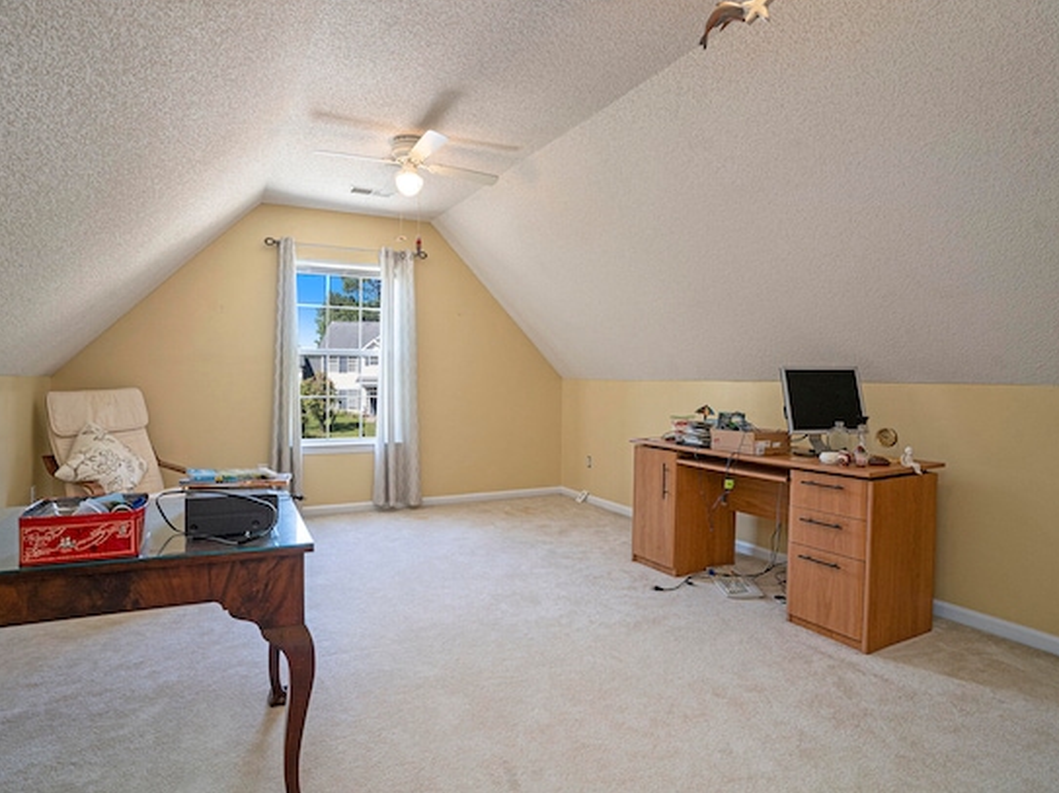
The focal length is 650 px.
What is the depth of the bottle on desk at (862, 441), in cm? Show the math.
Edge pixels: (859, 424), (863, 466)
Actual size ≈ 19.8 cm
Size in the image = √((863 − 859)² + (466 − 424)²) = 42 px
Distance from the camera = focal length × actual size / size in the image = 650 × 19.8 / 42 = 306.4 cm
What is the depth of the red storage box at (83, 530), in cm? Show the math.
Edge pixels: (18, 535), (145, 524)
Actual size ≈ 29.6 cm
Size in the image = √((145 − 18)² + (535 − 524)²) = 127 px
Distance from the camera = focal length × actual size / size in the image = 650 × 29.6 / 127 = 151.5 cm
